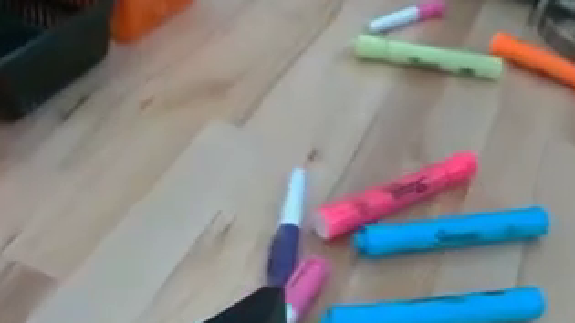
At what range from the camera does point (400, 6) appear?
54.5 centimetres

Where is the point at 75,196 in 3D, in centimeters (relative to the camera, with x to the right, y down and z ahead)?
(-11.8, 2.1, 35.8)

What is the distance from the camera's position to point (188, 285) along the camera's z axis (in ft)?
1.036

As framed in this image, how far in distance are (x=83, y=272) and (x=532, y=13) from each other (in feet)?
1.522

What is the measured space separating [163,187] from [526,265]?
0.222m

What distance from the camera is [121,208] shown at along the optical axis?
352 millimetres

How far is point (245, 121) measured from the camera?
0.414 meters

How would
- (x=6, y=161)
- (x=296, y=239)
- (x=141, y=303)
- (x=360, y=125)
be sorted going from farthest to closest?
(x=360, y=125) → (x=6, y=161) → (x=296, y=239) → (x=141, y=303)

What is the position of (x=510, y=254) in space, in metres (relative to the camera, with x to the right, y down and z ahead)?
(0.135, 0.056, 0.340)

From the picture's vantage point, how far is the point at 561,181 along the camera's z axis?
389 mm

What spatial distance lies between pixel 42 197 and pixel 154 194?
2.33 inches

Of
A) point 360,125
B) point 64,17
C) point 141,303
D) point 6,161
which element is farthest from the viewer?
point 64,17

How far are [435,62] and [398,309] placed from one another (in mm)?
244

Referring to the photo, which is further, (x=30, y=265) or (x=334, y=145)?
(x=334, y=145)

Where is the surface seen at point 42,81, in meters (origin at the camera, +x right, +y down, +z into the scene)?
(-0.147, -0.048, 0.396)

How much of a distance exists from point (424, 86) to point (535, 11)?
191 mm

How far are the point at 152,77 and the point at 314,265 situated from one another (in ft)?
0.662

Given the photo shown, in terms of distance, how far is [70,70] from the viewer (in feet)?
1.364

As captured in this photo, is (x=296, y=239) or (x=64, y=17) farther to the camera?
(x=64, y=17)

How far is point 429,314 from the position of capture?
0.290 m

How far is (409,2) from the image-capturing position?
1.813ft

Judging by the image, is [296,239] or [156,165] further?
[156,165]

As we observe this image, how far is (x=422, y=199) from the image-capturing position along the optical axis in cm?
36.8
